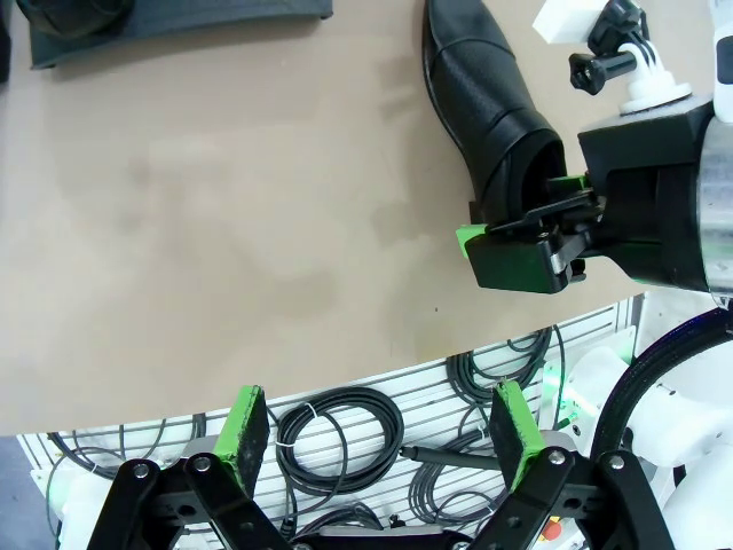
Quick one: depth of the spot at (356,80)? 12.1 inches.
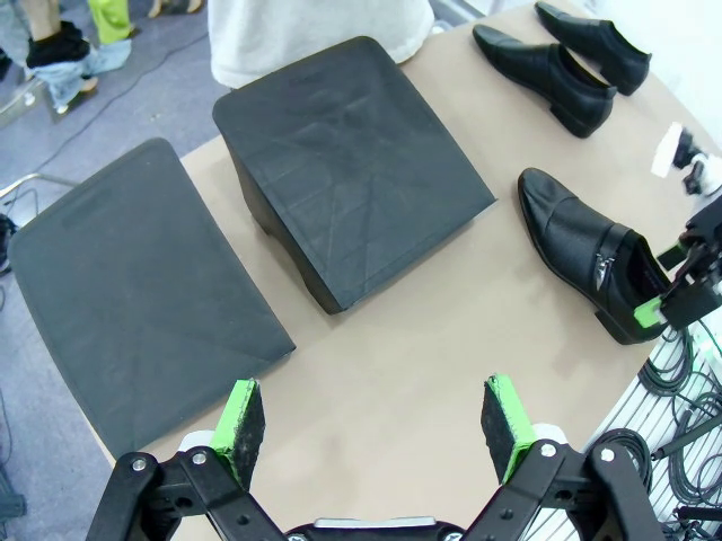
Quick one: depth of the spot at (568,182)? 20.8 inches.
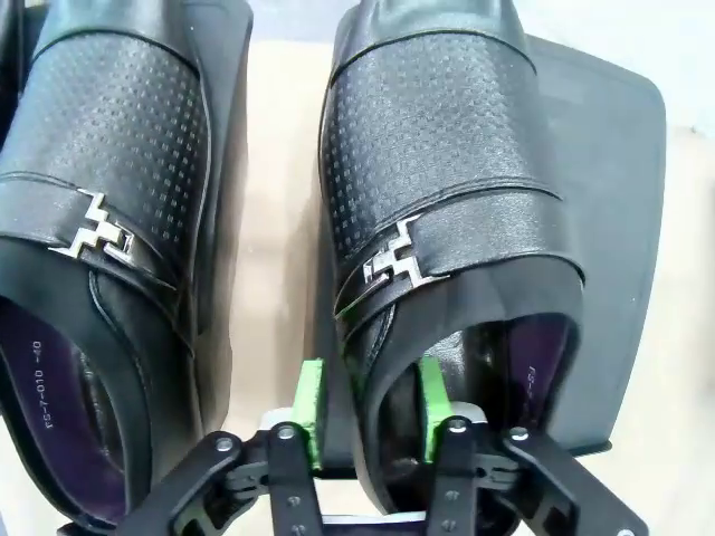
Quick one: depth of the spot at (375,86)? 5.7 inches.
